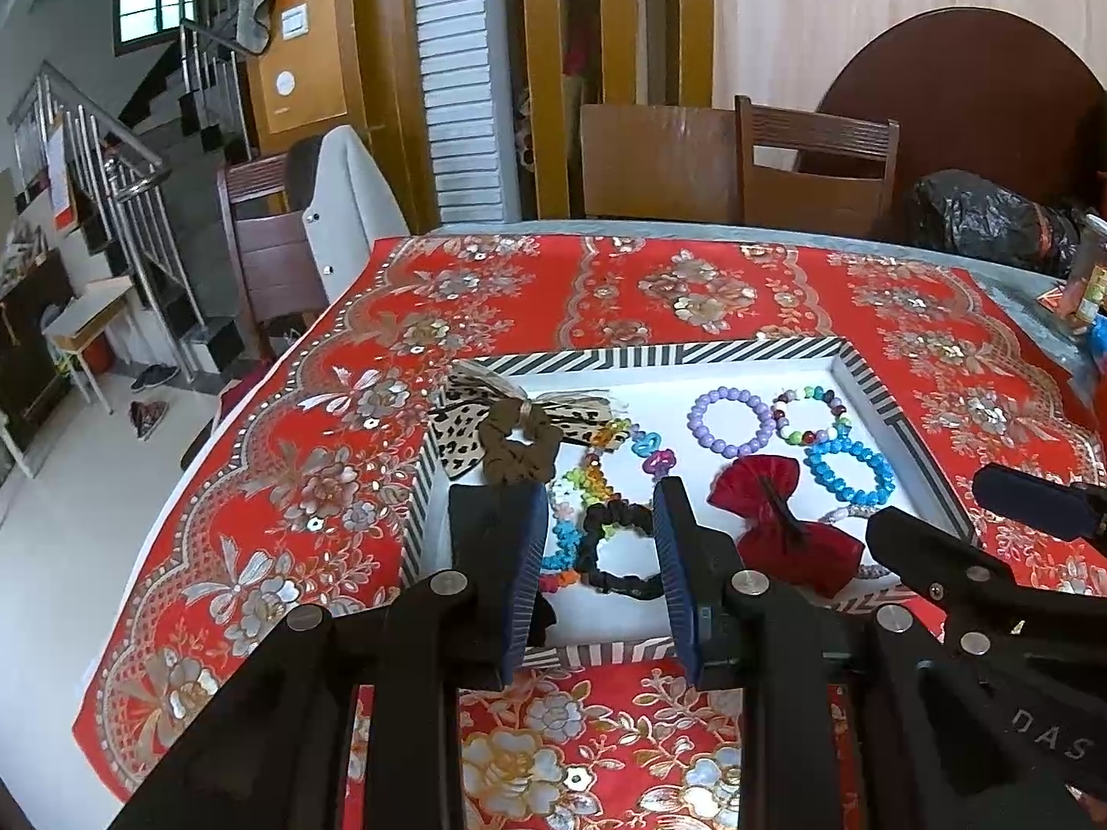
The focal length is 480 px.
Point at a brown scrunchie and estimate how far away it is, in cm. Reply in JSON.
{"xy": [512, 462], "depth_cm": 28.2}
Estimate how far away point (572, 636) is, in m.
0.226
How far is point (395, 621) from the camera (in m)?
0.066
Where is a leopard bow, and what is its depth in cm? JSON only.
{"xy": [473, 391], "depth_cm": 33.9}
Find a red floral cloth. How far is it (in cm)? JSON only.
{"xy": [603, 759], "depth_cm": 17.2}
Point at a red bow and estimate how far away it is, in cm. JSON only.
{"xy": [791, 551], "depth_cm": 24.1}
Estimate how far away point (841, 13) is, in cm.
84.6
